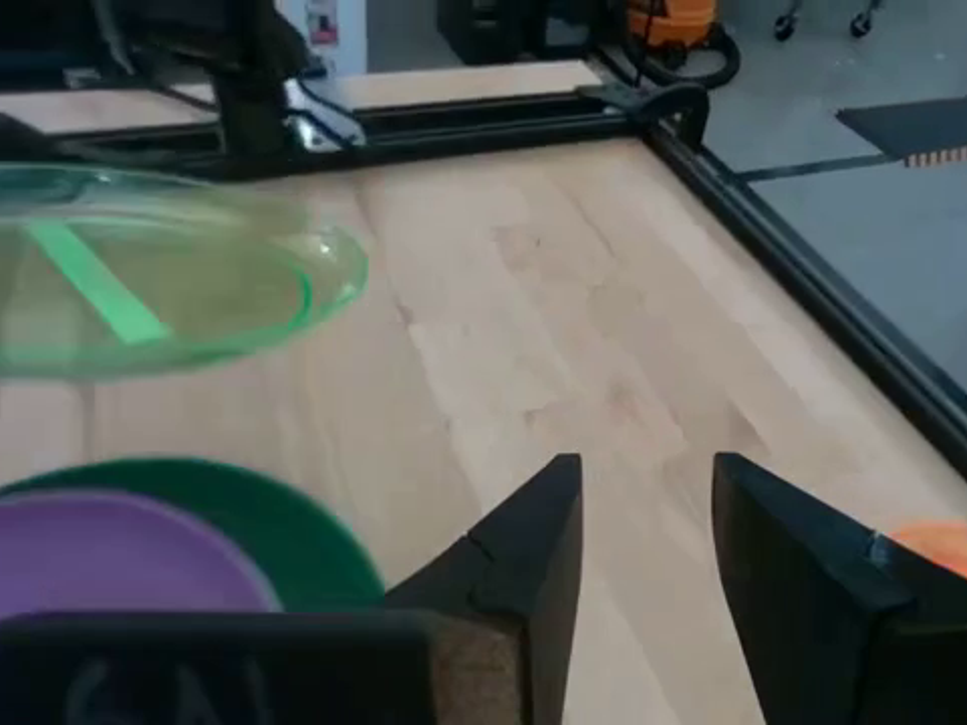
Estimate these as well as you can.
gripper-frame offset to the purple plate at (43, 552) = Left 214 mm, down 95 mm, forward 107 mm.
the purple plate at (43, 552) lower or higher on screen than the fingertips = Lower.
